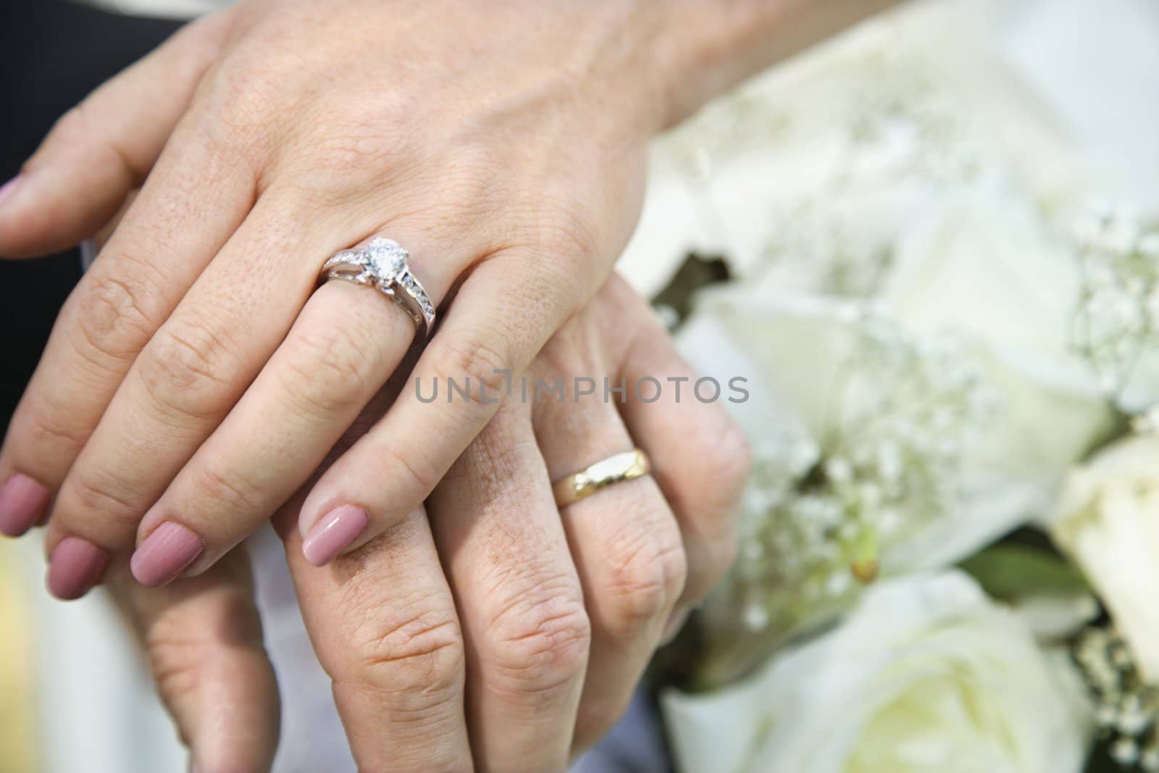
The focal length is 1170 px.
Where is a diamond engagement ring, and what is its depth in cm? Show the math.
Location: (385, 278)
Edges: (342, 251), (434, 311)
Apparent size = sqrt((434 - 342)**2 + (311 - 251)**2) = 110 px
Actual size ~ 2.0 cm
Depth = focal length * actual size / apparent size = 1170 * 2.0 / 110 = 21.3 cm
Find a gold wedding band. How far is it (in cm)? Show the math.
Location: (600, 477)
Edges: (555, 495), (647, 457)
Apparent size = sqrt((647 - 555)**2 + (495 - 457)**2) = 100 px
Actual size ~ 2.0 cm
Depth = focal length * actual size / apparent size = 1170 * 2.0 / 100 = 23.4 cm
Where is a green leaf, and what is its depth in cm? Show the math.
Location: (1023, 573)
Edges: (959, 564), (1085, 581)
Apparent size = sqrt((1085 - 959)**2 + (581 - 564)**2) = 127 px
Actual size ~ 3.0 cm
Depth = focal length * actual size / apparent size = 1170 * 3.0 / 127 = 27.6 cm
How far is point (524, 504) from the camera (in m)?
0.228
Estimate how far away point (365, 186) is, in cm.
23.0
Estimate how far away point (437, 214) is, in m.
0.231
